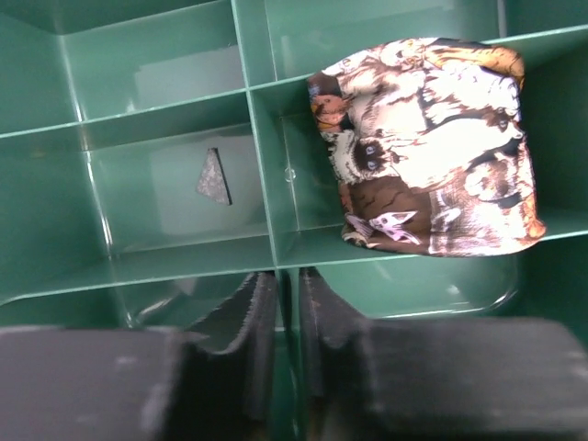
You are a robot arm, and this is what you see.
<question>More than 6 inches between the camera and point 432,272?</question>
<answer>yes</answer>
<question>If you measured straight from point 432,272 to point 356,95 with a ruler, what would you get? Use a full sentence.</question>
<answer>Point 432,272 and point 356,95 sit about 4.5 inches from each other.</answer>
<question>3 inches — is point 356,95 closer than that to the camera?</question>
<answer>no</answer>
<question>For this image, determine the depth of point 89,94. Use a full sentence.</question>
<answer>The depth of point 89,94 is 7.3 inches.</answer>
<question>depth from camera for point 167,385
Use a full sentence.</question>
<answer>Seen from the camera, point 167,385 lies at a depth of 1.2 inches.</answer>
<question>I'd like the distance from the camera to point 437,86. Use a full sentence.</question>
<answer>From where the picture was taken, point 437,86 is about 4.4 inches away.</answer>
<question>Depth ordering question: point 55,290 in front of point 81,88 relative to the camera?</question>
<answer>yes</answer>
